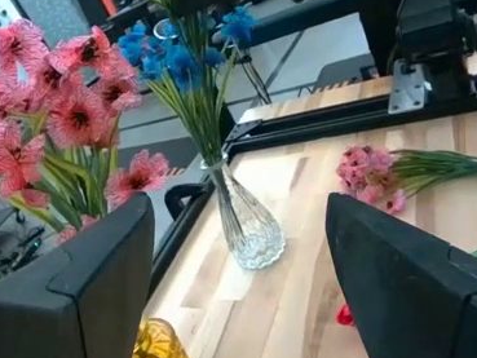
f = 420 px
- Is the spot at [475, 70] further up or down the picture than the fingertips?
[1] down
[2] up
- [2] up
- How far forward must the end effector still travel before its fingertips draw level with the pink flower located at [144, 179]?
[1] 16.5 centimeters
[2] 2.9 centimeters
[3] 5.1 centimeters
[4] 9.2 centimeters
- [4] 9.2 centimeters
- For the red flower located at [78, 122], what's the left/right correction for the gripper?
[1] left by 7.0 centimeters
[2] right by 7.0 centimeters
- [1] left by 7.0 centimeters
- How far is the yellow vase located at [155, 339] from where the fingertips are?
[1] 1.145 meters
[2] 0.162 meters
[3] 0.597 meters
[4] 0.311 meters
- [4] 0.311 meters
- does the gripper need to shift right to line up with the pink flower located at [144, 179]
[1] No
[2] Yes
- [1] No
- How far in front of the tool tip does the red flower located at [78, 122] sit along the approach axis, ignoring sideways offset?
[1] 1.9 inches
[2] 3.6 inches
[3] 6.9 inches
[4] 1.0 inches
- [2] 3.6 inches
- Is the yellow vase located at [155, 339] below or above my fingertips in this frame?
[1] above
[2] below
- [2] below
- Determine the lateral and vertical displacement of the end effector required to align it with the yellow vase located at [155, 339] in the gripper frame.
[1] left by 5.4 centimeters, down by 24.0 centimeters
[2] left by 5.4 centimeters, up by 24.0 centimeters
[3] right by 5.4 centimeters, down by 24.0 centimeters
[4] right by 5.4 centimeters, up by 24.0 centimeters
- [1] left by 5.4 centimeters, down by 24.0 centimeters
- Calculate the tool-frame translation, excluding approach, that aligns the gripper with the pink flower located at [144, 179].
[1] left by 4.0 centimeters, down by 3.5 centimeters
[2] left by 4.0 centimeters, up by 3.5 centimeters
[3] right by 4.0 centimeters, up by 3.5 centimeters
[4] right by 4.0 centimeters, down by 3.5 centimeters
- [1] left by 4.0 centimeters, down by 3.5 centimeters
